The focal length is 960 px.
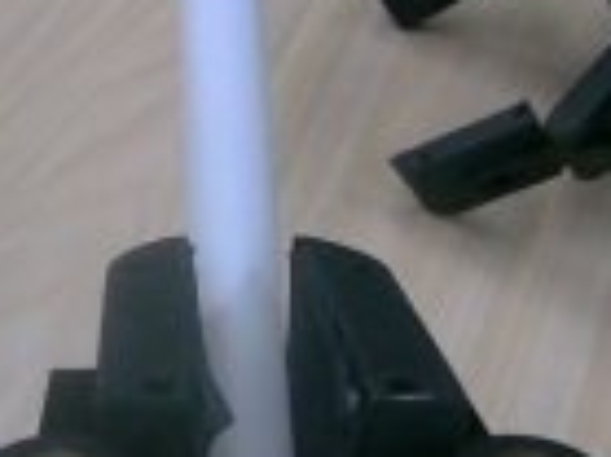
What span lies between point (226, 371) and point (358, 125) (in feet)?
0.70

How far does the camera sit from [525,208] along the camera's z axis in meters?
0.29

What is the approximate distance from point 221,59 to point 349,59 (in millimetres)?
202

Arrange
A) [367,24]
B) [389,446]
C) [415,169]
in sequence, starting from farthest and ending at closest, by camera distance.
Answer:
[367,24]
[415,169]
[389,446]

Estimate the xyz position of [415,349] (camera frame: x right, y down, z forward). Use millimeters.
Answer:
(9, 10, 84)

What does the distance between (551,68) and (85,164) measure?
165mm

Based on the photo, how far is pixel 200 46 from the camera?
0.429 feet

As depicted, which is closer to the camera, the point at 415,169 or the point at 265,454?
the point at 265,454

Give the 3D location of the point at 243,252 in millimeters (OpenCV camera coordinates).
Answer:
(-7, 3, 107)

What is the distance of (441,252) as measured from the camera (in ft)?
0.91

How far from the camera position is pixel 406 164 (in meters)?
0.27

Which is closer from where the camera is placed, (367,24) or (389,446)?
(389,446)

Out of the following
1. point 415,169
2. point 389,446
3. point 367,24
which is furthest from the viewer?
point 367,24

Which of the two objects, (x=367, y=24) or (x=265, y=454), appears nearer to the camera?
(x=265, y=454)

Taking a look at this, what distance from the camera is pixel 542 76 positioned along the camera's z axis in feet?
1.11

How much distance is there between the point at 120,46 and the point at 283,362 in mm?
224

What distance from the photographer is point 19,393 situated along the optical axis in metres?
0.22

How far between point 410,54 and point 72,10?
0.11 m

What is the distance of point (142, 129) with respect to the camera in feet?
0.93

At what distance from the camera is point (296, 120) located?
30.0 centimetres

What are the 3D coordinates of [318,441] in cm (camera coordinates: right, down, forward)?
(0.1, 1.9, 8.8)

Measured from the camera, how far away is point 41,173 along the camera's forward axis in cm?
26.4

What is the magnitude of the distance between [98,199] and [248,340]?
17.1cm
